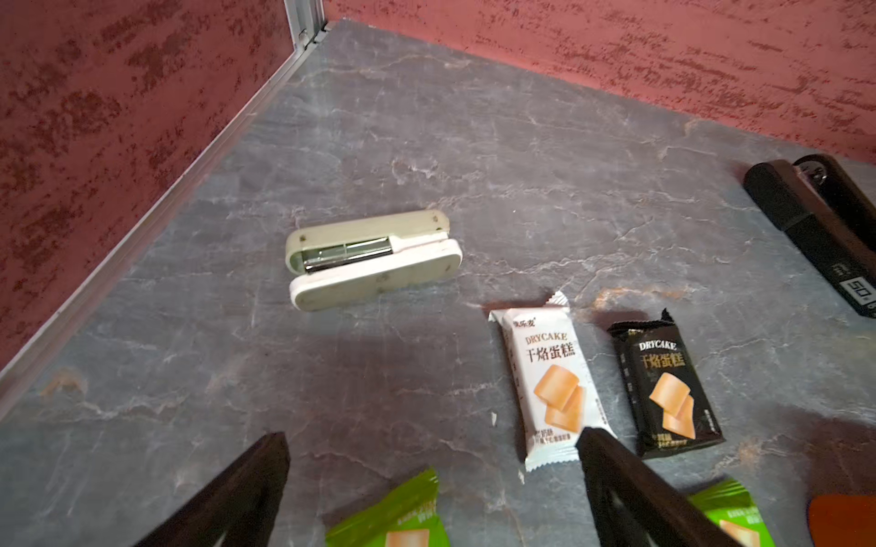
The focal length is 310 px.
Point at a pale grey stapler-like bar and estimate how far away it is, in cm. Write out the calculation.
Location: (375, 258)
Opposite edges: (291, 272), (458, 243)
Apparent size = sqrt((458 - 291)^2 + (272 - 243)^2) = 169 px
Real size: about 10.0 cm
Depth = focal length * real size / apparent size = 310 * 10.0 / 169 = 18.3 cm
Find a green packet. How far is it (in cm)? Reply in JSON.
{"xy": [387, 521], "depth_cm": 13.6}
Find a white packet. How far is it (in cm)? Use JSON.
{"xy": [544, 379], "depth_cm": 17.2}
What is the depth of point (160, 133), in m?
0.256
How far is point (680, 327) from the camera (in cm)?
21.8
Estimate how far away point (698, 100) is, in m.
0.369
